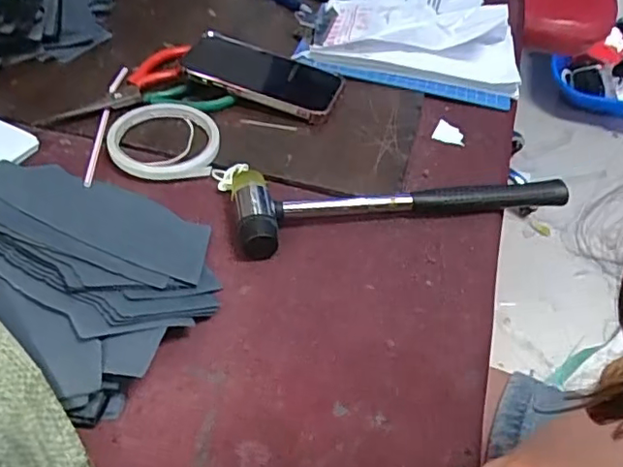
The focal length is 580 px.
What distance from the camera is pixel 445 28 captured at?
0.606 meters

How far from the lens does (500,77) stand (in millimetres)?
698

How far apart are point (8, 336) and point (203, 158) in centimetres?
20.8

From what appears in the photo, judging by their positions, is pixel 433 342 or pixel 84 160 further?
pixel 84 160

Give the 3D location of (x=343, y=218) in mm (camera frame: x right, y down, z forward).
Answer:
(24, -11, 443)

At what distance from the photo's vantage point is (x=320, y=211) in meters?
0.436

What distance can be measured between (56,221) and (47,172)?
8.9cm

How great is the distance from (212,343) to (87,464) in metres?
0.100

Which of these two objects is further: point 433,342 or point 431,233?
point 431,233

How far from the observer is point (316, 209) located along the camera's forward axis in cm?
43.5

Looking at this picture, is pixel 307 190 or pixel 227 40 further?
pixel 227 40

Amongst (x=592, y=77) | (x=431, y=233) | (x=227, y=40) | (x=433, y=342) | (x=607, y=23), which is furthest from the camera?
(x=592, y=77)

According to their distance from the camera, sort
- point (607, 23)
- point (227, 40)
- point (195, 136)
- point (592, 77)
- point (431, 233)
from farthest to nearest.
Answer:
point (592, 77)
point (607, 23)
point (227, 40)
point (195, 136)
point (431, 233)

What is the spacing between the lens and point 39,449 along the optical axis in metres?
0.301

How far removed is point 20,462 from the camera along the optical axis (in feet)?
0.976

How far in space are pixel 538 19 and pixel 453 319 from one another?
2.612 feet

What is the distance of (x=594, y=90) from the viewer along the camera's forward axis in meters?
1.787

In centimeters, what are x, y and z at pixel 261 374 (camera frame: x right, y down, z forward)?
(-3.1, 8.6, 35.2)

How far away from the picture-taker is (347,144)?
20.06 inches

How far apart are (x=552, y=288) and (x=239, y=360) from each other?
1.135 metres

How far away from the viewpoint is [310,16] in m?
0.626

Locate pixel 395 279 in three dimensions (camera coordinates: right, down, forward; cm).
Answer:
(6.0, 3.3, 41.1)

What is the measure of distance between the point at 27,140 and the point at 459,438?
0.402m
